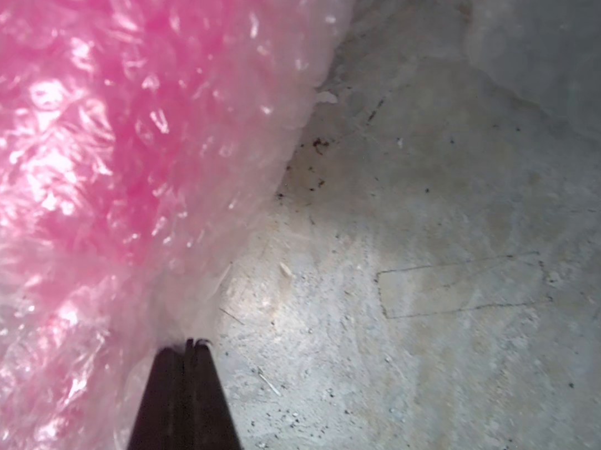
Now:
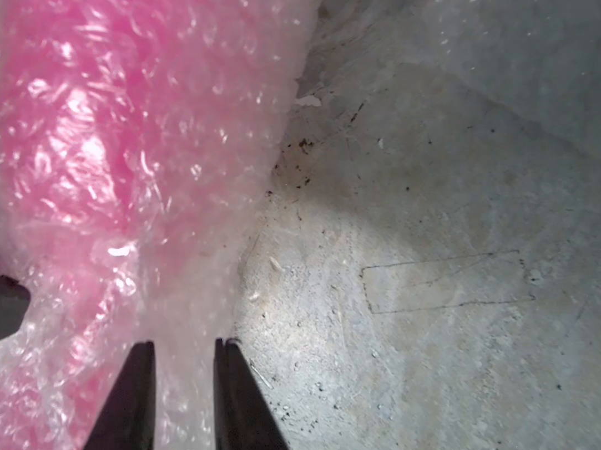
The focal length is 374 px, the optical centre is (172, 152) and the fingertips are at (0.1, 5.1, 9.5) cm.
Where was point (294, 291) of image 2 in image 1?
[305, 298]
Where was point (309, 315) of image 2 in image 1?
[321, 321]
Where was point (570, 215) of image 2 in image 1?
[592, 216]
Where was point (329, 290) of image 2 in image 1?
[343, 296]
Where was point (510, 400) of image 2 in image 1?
[523, 399]
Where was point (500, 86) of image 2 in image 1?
[528, 83]
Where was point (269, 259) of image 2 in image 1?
[280, 265]
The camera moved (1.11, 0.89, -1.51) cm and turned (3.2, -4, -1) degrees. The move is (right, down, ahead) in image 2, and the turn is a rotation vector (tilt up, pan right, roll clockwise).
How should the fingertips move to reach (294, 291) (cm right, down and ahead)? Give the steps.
In image 1: (305, 298)
Lens distortion: small
Without the rotation = (305, 298) rotated by (-3.2, 4, 1) degrees = (336, 330)
Parallax in x = 336 - 294 = 42 px
Pixels from centre = 336 - 172 = 164 px
Depth = (focal length * move right - pixels from centre * move ahead) / parallax = (374 * 1.11 - 164 * (-1.51)) / 42 = (415.14 - (-247.64)) / 42 = 662.78 / 42 = 15.8 cm
Right of the camera ≈ 5.2 cm
Down from the camera ≈ 5.5 cm
From the fingertips = (right, down, depth) - fingertips = (5.2, 5.5, 15.8) - (0.1, 5.1, 9.5) = (5.1, 0.4, 6.3) cm
Between the fingers? no
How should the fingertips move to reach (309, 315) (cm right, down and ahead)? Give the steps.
In image 1: (321, 321)
Lens distortion: small
Without the rotation = (321, 321) rotated by (-3.2, 4, 1) degrees = (354, 356)
Parallax in x = 354 - 309 = 45 px
Pixels from centre = 354 - 172 = 182 px
Depth = (focal length * move right - pixels from centre * move ahead) / parallax = (374 * 1.11 - 182 * (-1.51)) / 45 = (415.14 - (-274.82)) / 45 = 689.96 / 45 = 15.3 cm
Right of the camera ≈ 5.6 cm
Down from the camera ≈ 6.2 cm
From the fingertips = (right, down, depth) - fingertips = (5.6, 6.2, 15.3) - (0.1, 5.1, 9.5) = (5.5, 1.1, 5.8) cm
Between the fingers? no
